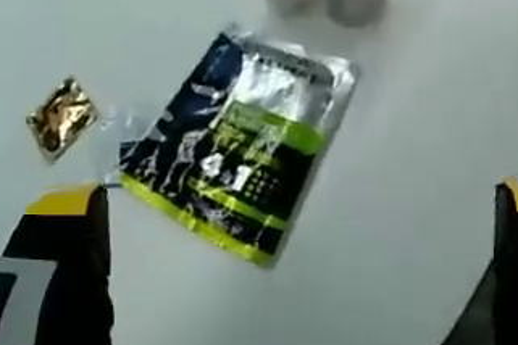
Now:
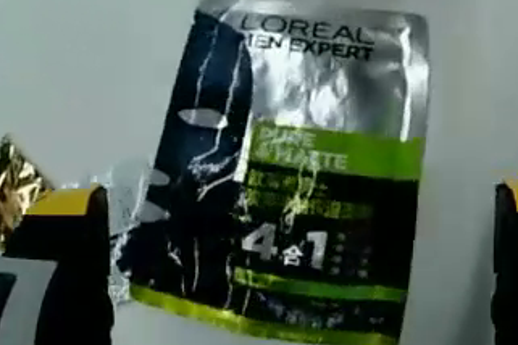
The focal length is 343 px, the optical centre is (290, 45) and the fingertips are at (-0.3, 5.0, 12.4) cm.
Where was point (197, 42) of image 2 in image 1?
[214, 50]
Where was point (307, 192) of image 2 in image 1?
[251, 145]
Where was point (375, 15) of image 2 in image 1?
[325, 59]
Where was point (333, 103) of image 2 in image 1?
[283, 101]
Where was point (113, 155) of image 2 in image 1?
[142, 94]
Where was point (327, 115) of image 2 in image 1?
[277, 107]
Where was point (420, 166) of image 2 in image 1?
[325, 149]
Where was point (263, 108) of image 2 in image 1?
[241, 94]
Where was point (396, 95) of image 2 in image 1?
[322, 105]
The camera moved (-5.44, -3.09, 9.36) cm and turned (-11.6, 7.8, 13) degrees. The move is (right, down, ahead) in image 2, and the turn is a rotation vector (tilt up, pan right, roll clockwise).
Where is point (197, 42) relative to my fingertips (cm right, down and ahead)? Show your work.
In image 1: (214, 50)
Lens distortion: small
Corrected for the turn = (214, 50) rotated by (11.6, -7.8, -13) degrees = (157, 3)
Parallax in x = 157 - 197 = -40 px
Pixels from centre = 157 - 290 = -133 px
Depth = (focal length * move right - pixels from centre * move ahead) / parallax = (343 * (-5.44) - (-133) * 9.36) / (-40) = (-1865.92 - (-1244.88)) / (-40) = -621.04 / (-40) = 15.5 cm
Right of the camera = (x - centre x) * depth / focal length = (197 - 290) * 15.5 / 343 = -4.2 cm
Down from the camera = (y - centre y) * depth / focal length = (42 - 45) * 15.5 / 343 = -0.1 cm
Offset = (right, down, depth) - fingertips = (-4.2, -0.1, 15.5) - (-0.3, 5.0, 12.4) = (-3.9, -5.1, 3.1) cm
Between the fingers? no
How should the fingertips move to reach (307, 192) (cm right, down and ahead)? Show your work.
In image 1: (251, 145)
Lens distortion: small
Corrected for the turn = (251, 145) rotated by (11.6, -7.8, -13) degrees = (221, 86)
Parallax in y = 86 - 192 = -106 px
Pixels from centre = 86 - 45 = 41 px
Depth = (focal length * move down - pixels from centre * move ahead) / parallax = (343 * (-3.09) - 41 * 9.36) / (-106) = (-1059.87 - 383.76) / (-106) = -1443.63 / (-106) = 13.6 cm
Right of the camera ≈ 0.7 cm
Down from the camera ≈ 6.3 cm
Offset = (right, down, depth) - fingertips = (0.7, 6.3, 13.6) - (-0.3, 5.0, 12.4) = (1.0, 1.3, 1.2) cm
Between the fingers? maybe
